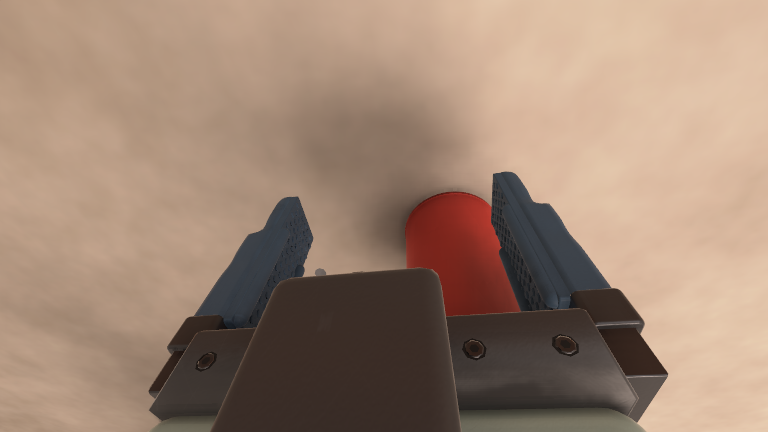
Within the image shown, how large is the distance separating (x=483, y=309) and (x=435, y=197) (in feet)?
0.331

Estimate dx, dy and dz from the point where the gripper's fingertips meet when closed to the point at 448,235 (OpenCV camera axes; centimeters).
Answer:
(3.3, 1.6, 2.7)

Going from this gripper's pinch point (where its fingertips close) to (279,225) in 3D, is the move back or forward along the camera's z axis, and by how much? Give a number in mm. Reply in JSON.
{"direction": "back", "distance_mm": 22}

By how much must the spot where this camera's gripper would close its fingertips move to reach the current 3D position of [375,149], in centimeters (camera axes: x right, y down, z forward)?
(-1.2, -4.1, 5.0)

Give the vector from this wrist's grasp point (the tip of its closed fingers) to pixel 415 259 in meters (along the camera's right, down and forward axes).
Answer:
(0.014, 0.031, 0.033)

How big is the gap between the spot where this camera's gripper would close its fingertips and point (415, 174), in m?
0.066

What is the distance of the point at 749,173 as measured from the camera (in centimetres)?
20.4

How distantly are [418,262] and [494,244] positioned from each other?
0.149 ft

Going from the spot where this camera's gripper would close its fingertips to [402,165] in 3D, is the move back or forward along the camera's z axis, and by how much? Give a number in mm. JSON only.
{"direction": "forward", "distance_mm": 55}

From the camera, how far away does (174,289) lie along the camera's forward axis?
30.1cm

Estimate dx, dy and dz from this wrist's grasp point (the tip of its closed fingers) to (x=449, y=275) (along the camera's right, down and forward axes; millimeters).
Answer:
(28, 35, 2)

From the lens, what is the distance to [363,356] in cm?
4.3

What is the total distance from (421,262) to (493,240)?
4.5 cm

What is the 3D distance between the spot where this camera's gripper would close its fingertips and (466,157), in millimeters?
79

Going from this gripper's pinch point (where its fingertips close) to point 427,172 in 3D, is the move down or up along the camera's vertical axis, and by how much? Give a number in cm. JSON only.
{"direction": "up", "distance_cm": 2.6}

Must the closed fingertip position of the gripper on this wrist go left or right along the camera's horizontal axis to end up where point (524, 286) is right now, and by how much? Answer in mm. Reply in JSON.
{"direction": "right", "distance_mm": 45}

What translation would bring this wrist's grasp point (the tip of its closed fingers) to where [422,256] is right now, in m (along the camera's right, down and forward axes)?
(0.017, 0.028, 0.027)

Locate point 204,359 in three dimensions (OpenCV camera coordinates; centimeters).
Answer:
(-4.2, 3.4, 7.2)

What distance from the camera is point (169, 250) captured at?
10.67 inches

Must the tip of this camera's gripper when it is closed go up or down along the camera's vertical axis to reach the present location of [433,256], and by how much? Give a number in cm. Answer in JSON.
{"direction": "down", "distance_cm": 2.7}
